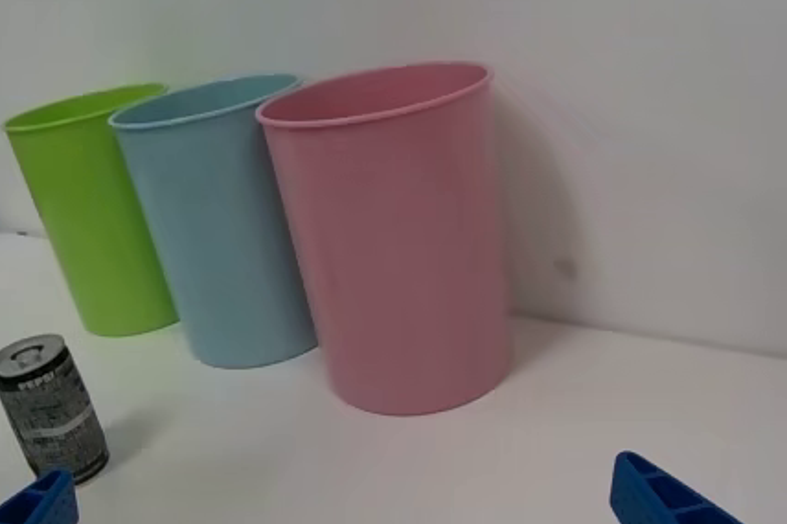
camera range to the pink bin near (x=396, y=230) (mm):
461
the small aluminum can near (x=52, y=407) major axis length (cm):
11
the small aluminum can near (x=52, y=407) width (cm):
6
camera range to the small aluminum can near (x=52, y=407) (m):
0.49
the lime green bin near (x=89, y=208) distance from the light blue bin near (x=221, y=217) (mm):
174
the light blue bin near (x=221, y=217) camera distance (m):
0.57
